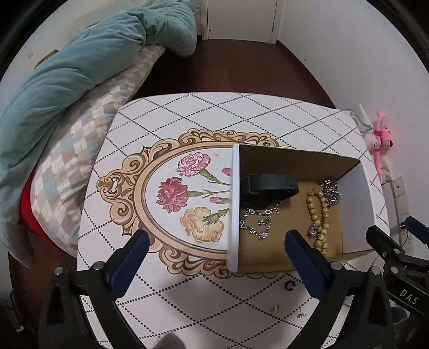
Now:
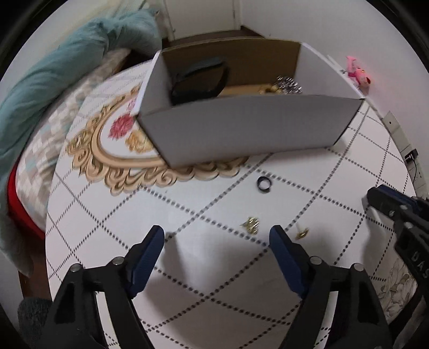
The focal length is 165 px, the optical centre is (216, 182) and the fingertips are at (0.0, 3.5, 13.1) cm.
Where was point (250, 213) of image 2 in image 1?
[276, 303]
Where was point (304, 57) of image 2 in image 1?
[354, 174]
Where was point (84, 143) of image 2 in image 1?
[124, 193]
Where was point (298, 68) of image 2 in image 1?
[344, 178]
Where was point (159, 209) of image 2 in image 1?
[216, 294]
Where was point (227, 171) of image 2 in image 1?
[269, 274]
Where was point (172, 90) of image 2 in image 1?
[243, 195]
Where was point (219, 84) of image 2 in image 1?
[284, 197]
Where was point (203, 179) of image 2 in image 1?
[252, 277]
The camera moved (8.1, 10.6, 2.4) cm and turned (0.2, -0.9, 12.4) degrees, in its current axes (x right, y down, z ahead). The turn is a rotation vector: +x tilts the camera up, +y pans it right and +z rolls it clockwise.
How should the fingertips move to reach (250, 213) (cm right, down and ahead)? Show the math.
Match in image 1: (276, 303)
Lens distortion: too large to triangulate
Depth by eye ≈ 13.0 cm
Right of the camera = (x - centre x) * depth / focal length = (250 - 216) * 13.0 / 165 = 2.7 cm
Down from the camera = (y - centre y) * depth / focal length = (213 - 182) * 13.0 / 165 = 2.4 cm
From the fingertips = (right, down, depth) - fingertips = (2.7, 2.4, 13.0) - (0.0, 3.5, 13.1) = (2.7, -1.1, -0.1) cm
Would closing now pinch that exact spot? maybe
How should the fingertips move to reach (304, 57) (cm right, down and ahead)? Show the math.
Match in image 1: (354, 174)
Lens distortion: too large to triangulate
Depth by eye ≈ 13.8 cm
Right of the camera ≈ 11.0 cm
Down from the camera ≈ -15.6 cm
From the fingertips = (right, down, depth) - fingertips = (11.0, -15.6, 13.8) - (0.0, 3.5, 13.1) = (11.0, -19.1, 0.7) cm
Would closing now pinch that exact spot? no
